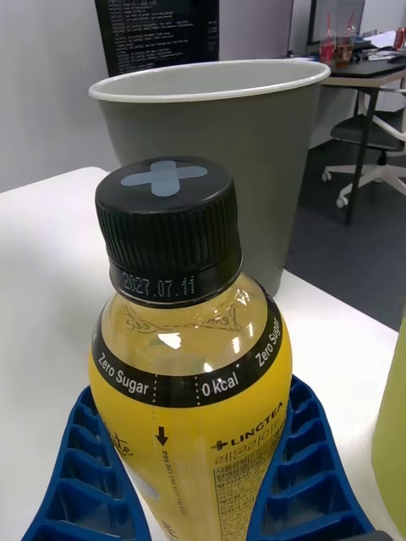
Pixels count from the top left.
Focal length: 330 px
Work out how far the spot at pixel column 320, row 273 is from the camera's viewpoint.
62.6 inches
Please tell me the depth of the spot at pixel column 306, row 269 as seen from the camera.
64.0 inches
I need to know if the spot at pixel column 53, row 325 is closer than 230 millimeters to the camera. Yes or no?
no
